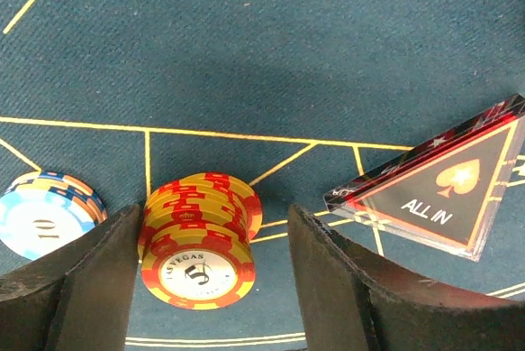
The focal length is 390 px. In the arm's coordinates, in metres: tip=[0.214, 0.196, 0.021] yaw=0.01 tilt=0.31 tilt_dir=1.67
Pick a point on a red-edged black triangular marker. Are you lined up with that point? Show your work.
Red-edged black triangular marker: at (426, 197)
Spot straight below the gripper: (212, 236)
Error right in the picture ~ 0.076 m
Error up in the picture ~ 0.018 m
Picture right, in the arm's axes = (cos(yaw), sin(yaw)) = (cos(0.01), sin(0.01)) = (1.000, 0.010)
Picture up, in the arm's axes = (-sin(yaw), cos(yaw)) = (-0.010, 1.000)
Move = error right * picture right + error up * picture up = 0.076 * (1.000, 0.010) + 0.018 * (-0.010, 1.000) = (0.076, 0.019) m
New position = tip + move = (0.214, 0.196) + (0.076, 0.019) = (0.290, 0.215) m
Distance to move = sqrt(0.076**2 + 0.019**2) = 0.078 m
Lined up (within 0.02 m)? 0.078 >= 0.02, so no
